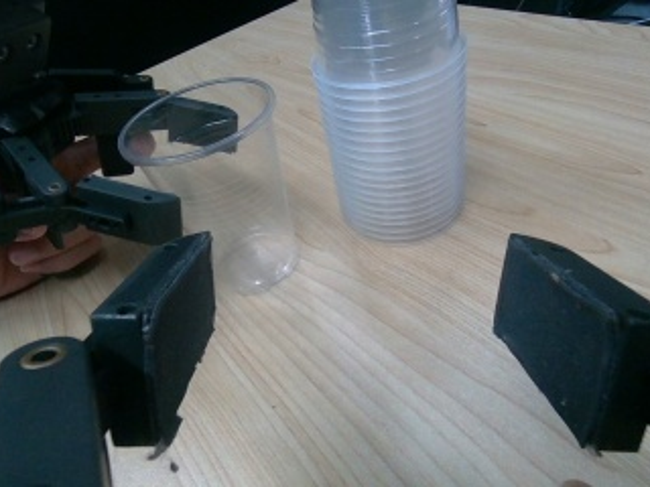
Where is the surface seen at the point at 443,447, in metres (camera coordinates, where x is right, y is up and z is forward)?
(0.043, -0.075, 0.162)

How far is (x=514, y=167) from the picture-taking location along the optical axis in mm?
270

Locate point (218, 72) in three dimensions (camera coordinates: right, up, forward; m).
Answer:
(-0.117, 0.188, 0.478)

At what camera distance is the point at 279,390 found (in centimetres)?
19.0

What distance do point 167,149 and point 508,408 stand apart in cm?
18.8

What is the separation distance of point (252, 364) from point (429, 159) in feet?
0.410

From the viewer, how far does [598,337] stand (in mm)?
68

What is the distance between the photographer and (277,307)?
223mm

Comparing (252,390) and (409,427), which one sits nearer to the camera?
(409,427)

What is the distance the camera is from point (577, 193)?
244 millimetres

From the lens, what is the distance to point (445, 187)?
22.3cm

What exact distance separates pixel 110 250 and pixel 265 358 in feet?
0.480

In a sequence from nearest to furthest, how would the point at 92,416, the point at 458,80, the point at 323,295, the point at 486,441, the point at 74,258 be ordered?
1. the point at 92,416
2. the point at 486,441
3. the point at 458,80
4. the point at 323,295
5. the point at 74,258

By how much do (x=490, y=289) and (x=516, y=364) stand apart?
0.131ft

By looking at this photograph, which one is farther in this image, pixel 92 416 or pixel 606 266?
pixel 606 266

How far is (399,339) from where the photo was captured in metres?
0.198

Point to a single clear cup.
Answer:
(230,214)

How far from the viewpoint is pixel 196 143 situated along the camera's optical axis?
0.727 feet
